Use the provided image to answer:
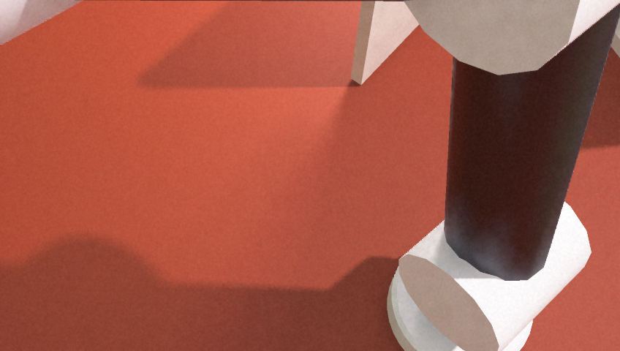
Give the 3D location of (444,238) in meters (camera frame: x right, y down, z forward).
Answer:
(0.092, 0.042, 0.422)

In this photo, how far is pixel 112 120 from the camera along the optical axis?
2.096ft

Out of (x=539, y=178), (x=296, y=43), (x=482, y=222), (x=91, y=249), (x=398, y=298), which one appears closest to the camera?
(x=539, y=178)

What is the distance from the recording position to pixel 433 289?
1.417ft

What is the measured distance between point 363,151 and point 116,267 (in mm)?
261

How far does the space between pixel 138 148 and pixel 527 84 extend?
0.442m

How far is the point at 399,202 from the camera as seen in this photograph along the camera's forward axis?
604mm

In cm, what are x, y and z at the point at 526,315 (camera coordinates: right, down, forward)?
(14.3, 9.2, 41.0)

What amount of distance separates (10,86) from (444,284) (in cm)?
50.0

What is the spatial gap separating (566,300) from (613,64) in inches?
11.43

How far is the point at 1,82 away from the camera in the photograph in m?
0.657

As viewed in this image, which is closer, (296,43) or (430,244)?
(430,244)

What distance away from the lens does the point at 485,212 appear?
351mm

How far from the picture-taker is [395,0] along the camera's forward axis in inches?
10.51

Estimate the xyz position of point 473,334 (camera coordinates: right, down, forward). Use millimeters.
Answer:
(111, 108, 424)

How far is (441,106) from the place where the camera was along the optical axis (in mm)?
660

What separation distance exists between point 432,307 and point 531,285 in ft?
0.252

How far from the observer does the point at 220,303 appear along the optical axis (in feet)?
1.807

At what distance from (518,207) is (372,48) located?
32.7cm

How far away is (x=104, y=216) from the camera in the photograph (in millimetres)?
588

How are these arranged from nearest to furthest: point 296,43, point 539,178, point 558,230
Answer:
point 539,178 < point 558,230 < point 296,43

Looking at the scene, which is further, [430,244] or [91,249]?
[91,249]

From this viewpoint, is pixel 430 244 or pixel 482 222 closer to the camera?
pixel 482 222
